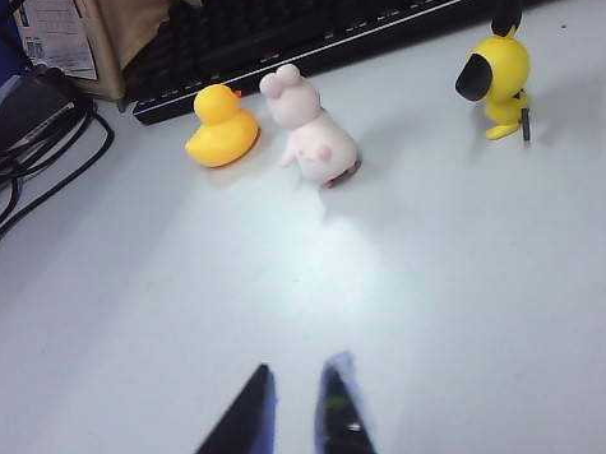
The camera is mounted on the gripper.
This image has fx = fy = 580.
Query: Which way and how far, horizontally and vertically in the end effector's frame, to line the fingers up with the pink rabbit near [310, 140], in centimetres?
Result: 1.6 centimetres left, 7.6 centimetres down.
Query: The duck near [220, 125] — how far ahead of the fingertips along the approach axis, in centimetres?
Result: 26.4 centimetres.
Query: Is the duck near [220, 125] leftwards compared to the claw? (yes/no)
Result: Yes.
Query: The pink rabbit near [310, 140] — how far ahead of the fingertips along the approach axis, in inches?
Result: 7.9 inches.
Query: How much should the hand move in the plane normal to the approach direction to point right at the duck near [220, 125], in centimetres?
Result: 8.1 centimetres left, 10.3 centimetres down.
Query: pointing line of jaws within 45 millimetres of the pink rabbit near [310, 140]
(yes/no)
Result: No.
